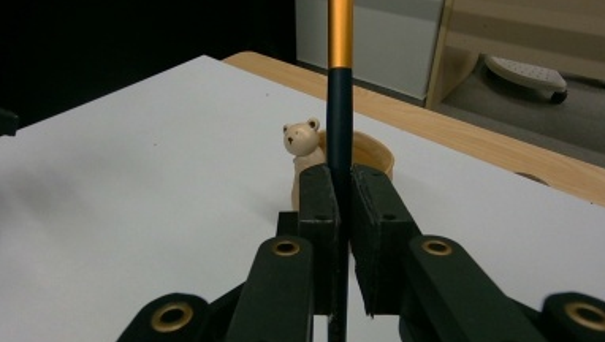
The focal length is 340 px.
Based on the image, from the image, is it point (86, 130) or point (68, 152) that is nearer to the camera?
point (68, 152)

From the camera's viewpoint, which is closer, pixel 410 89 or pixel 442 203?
pixel 442 203

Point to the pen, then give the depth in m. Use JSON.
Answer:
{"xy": [339, 102], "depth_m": 0.096}

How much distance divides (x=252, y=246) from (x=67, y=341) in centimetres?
14.6

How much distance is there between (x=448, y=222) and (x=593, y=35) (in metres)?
1.208

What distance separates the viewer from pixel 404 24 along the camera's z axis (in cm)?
139.6

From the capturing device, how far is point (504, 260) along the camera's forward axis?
0.275 metres

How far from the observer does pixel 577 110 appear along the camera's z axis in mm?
1553

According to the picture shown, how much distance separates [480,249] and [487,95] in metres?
1.649

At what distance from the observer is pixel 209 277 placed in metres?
0.278

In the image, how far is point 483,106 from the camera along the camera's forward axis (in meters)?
1.604

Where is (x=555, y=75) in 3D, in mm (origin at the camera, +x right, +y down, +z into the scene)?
(1191, -452, 1587)

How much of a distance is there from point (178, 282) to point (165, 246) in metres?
0.042

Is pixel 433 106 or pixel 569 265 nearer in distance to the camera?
pixel 569 265

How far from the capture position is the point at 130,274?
0.284m

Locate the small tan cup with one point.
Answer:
[360, 157]

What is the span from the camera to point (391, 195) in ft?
0.283

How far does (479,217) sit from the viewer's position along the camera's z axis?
1.021 feet

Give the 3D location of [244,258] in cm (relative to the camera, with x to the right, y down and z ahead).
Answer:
(-4.9, 7.4, 29.0)
